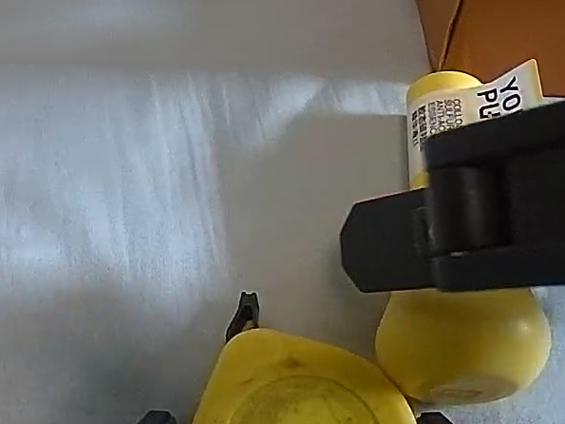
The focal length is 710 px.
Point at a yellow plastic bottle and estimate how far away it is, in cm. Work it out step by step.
Location: (443, 346)
Opposite edges: (375, 346), (551, 346)
Size in the image = 551 - 375 = 176 px
Actual size ~ 4.0 cm
Distance = focal length * actual size / size in the image = 710 * 4.0 / 176 = 16.1 cm
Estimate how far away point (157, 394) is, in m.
0.161
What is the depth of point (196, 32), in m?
0.209
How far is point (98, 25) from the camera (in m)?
0.209
